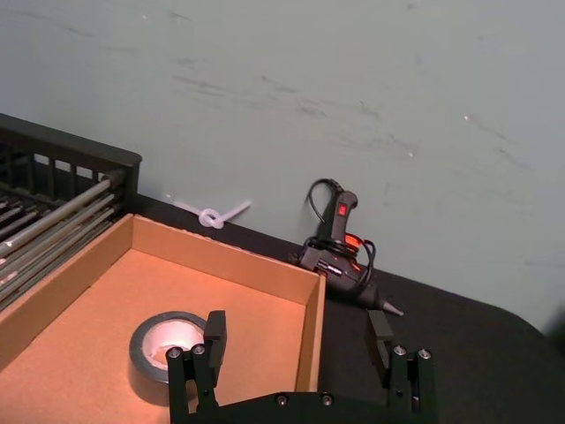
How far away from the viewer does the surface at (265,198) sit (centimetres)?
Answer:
about 42.2 cm
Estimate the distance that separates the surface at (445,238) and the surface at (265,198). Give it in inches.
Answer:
about 8.6 in
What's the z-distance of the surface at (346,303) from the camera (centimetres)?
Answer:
about 36.5 cm
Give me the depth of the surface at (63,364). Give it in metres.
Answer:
about 0.233 m
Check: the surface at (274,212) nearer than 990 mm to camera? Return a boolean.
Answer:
true
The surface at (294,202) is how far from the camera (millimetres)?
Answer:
about 417 mm
